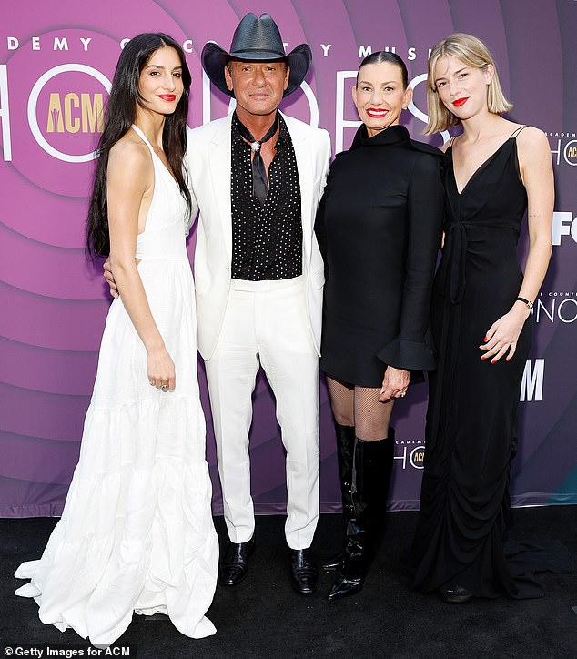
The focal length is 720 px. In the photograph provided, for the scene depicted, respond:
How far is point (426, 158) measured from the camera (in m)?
2.32

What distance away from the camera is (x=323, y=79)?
313cm

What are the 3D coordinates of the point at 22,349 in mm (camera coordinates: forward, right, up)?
(3238, -1190, -92)

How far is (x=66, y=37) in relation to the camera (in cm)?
301

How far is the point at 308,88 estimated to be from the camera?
3.14 m

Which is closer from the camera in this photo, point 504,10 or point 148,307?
point 148,307

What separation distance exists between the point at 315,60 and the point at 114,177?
131cm

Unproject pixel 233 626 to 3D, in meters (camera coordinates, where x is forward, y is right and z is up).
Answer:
(2.48, -0.19, -1.02)

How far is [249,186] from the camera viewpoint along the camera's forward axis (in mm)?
2512

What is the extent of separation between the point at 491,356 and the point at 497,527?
0.65m

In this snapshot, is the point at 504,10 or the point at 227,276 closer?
the point at 227,276

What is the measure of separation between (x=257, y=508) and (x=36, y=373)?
120cm

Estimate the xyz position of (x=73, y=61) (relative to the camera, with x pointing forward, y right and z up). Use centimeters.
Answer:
(303, -90, 112)

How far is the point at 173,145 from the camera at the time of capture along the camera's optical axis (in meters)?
2.44

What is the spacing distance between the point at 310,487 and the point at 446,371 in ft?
2.21

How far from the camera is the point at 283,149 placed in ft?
8.36

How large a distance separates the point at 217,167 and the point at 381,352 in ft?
2.76

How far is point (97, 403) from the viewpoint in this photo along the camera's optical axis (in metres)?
2.37

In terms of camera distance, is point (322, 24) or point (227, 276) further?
point (322, 24)

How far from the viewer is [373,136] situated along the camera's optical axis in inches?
96.0

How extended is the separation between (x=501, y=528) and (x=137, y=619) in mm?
1342
